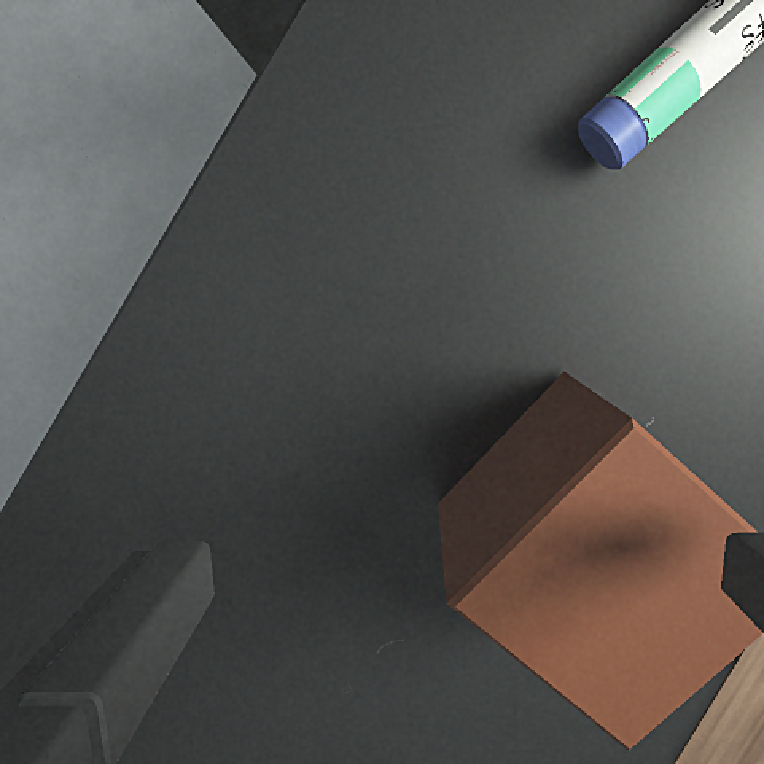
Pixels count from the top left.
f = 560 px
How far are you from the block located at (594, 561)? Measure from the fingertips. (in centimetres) 3.4 centimetres.
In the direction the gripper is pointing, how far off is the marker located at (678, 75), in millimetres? 56 millimetres.
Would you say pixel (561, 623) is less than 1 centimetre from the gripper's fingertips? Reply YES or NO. NO.
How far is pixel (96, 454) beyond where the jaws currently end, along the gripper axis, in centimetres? 7.5 centimetres.
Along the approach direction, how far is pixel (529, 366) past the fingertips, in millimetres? 73 millimetres.
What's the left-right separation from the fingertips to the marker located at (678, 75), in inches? 2.2 inches to the right.
